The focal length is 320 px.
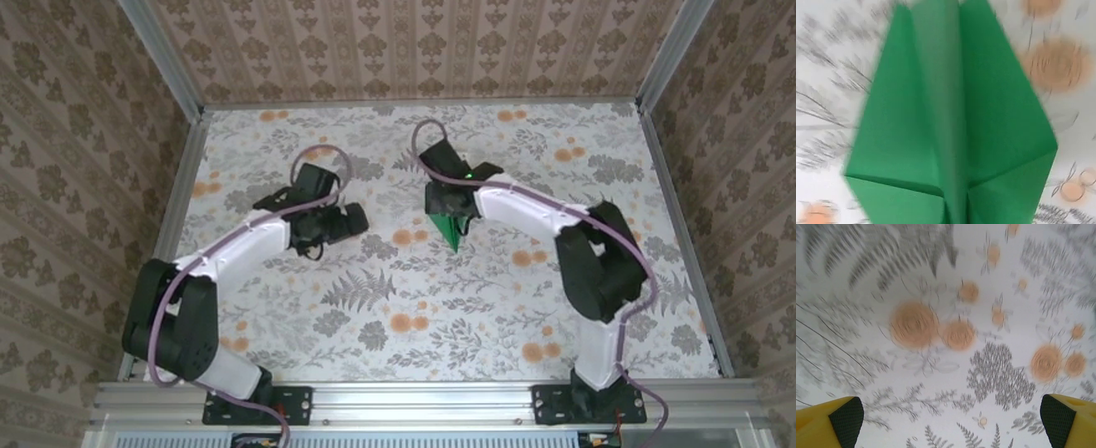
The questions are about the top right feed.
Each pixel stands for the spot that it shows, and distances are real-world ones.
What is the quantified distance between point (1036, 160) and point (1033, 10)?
88 millimetres

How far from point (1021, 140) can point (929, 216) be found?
0.057 meters

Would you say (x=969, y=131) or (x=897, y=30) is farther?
(x=897, y=30)

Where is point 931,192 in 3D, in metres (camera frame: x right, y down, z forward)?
(-0.007, 0.039, 0.156)

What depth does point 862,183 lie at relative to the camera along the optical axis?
160 mm

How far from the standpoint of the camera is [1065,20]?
187 millimetres

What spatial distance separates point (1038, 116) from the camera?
0.514 feet

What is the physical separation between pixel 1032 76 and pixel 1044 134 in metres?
0.041

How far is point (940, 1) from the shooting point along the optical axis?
16.6 centimetres

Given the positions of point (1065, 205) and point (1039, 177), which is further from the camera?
point (1065, 205)

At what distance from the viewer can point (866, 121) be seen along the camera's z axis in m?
0.164

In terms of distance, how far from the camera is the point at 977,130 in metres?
0.160

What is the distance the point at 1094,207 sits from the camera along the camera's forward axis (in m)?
0.170

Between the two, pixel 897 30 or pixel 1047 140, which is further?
pixel 897 30

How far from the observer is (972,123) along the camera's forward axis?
0.161m

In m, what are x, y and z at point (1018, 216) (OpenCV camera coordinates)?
(0.032, 0.047, 0.145)

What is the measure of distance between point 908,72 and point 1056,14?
0.292ft

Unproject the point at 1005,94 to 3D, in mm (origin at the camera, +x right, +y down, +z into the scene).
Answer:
(29, -8, 162)

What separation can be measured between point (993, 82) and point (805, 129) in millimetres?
107

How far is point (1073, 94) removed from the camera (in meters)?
0.180

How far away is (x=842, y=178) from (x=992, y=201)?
0.271 ft
